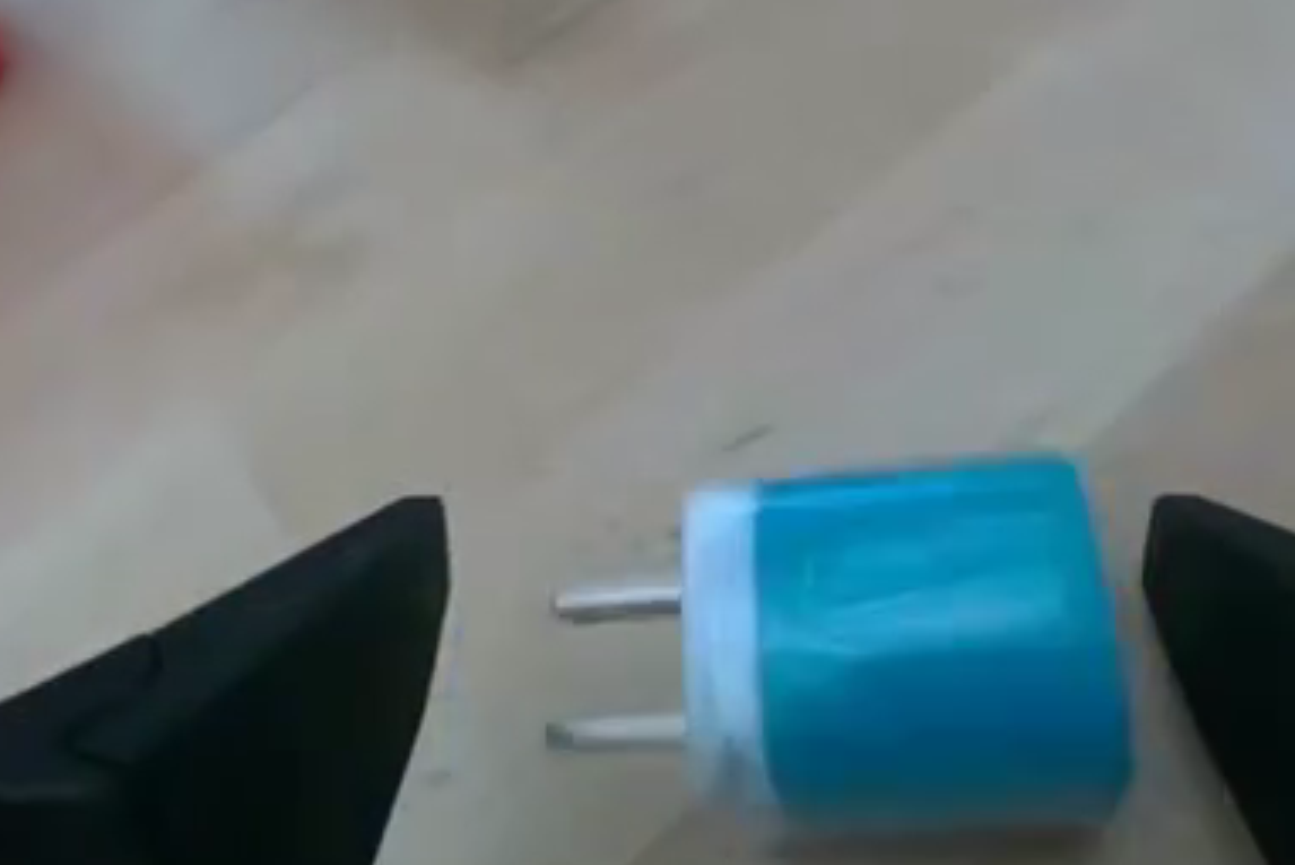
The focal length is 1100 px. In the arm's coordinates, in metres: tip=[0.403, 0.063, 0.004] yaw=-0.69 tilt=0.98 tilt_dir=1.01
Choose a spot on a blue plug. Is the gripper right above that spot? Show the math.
Blue plug: at (903, 642)
Going straight down, the gripper lands at: (791, 532)
Offset right in the picture ≈ 0.010 m
Offset up in the picture ≈ -0.017 m
Picture right, in the arm's axes = (cos(yaw), sin(yaw)) = (cos(-0.69), sin(-0.69)) = (0.771, -0.637)
Picture up, in the arm's axes = (-sin(yaw), cos(yaw)) = (0.637, 0.771)
Move = offset right × picture right + offset up × picture up = 0.010 × (0.771, -0.637) + (-0.017) × (0.637, 0.771) = (-0.003, -0.019) m
New position = tip + move = (0.403, 0.063) + (-0.003, -0.019) = (0.400, 0.044) m
Length of the move = √((-0.003)² + (-0.019)²) = 0.019 m
Lined up (within 0.02 m)? 0.019 < 0.02, so yes
